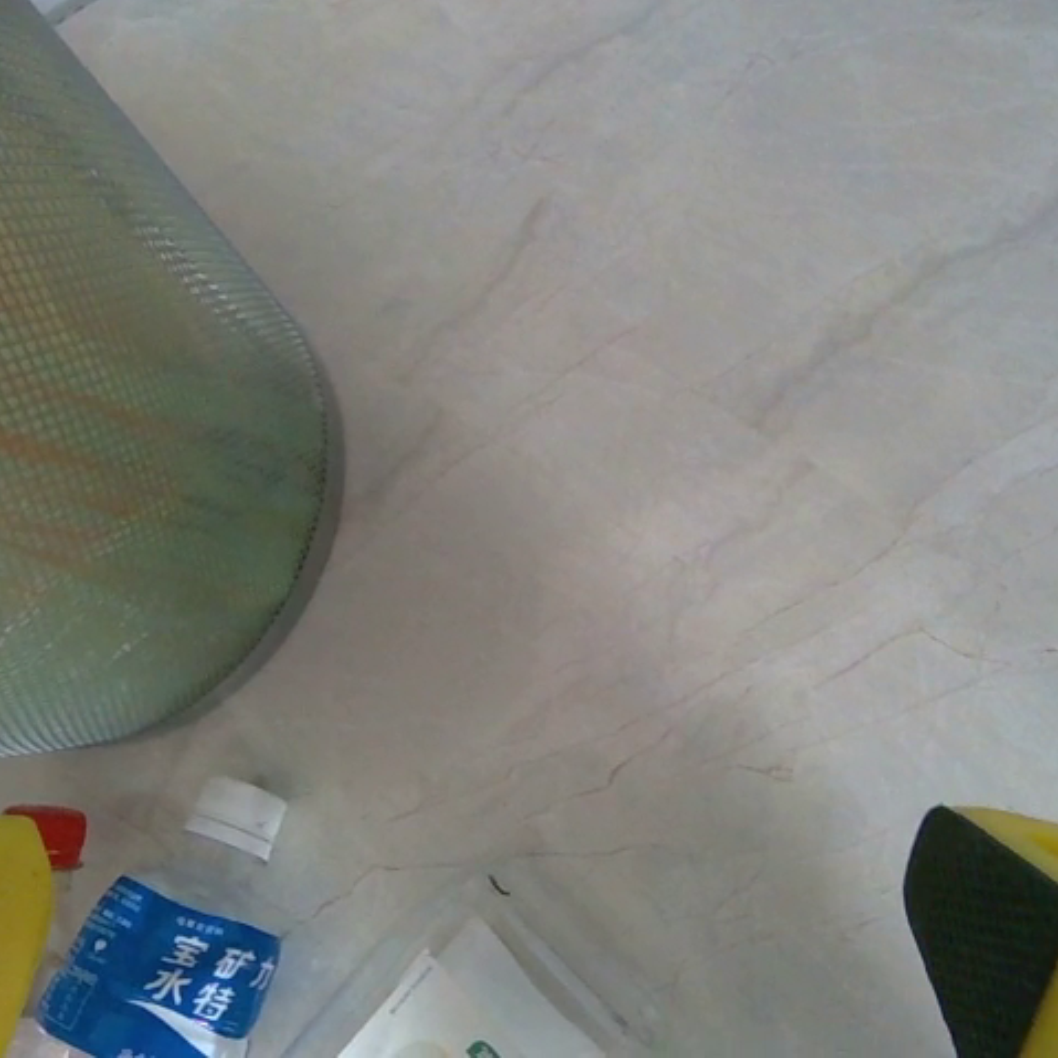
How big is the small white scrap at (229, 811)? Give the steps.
Actual size ≈ 3.1 cm
Opposite edges: (197, 798), (279, 831)
Size in pixels = sqrt((279 - 197)^2 + (831 - 798)^2) = 88 px
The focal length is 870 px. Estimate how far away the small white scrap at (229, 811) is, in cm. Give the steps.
Depth = focal length * actual size / size in pixels = 870 * 3.1 / 88 = 30.6 cm
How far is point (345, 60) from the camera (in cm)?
39.8
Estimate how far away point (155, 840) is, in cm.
33.6
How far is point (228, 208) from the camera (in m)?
0.40
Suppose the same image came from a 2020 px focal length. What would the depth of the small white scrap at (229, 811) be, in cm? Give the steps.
Depth = focal length * actual size / size in pixels = 2020 * 3.1 / 88 = 71.2 cm
